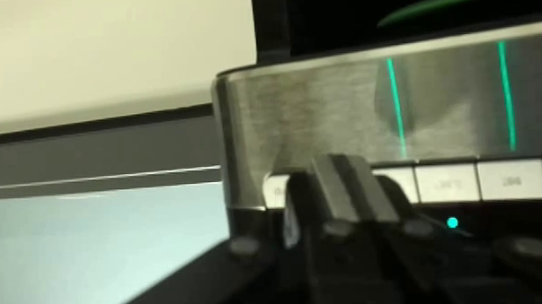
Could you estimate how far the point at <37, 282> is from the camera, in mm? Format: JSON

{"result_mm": 909}

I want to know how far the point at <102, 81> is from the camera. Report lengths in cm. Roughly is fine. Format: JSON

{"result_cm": 73}

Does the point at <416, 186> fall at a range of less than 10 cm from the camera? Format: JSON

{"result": false}

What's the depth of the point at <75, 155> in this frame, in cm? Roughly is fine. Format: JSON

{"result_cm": 74}

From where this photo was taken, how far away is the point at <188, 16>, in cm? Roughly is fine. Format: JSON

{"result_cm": 68}

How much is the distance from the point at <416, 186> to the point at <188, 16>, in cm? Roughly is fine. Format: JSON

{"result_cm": 53}

